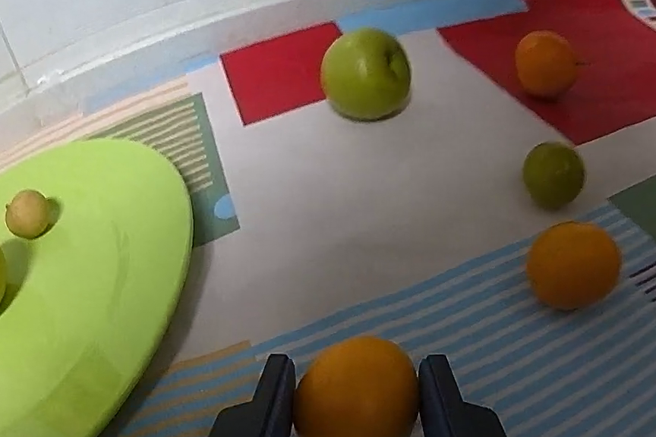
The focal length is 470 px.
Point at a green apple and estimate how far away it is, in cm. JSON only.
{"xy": [365, 73], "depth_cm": 22.4}
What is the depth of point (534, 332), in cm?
15.4
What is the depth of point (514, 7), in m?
0.32
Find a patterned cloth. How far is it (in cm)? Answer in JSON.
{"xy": [285, 158], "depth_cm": 23.5}
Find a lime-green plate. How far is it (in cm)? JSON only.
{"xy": [57, 341], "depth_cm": 16.5}
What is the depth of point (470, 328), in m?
0.16
